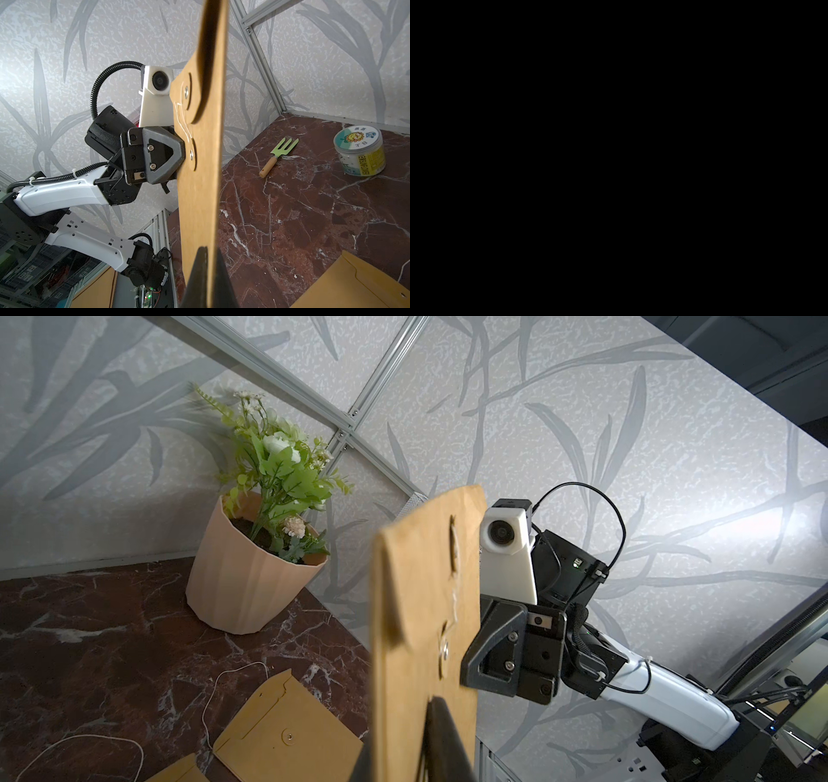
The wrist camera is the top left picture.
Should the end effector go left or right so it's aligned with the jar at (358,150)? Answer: right
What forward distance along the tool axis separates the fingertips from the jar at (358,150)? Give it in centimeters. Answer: about 27.9 cm
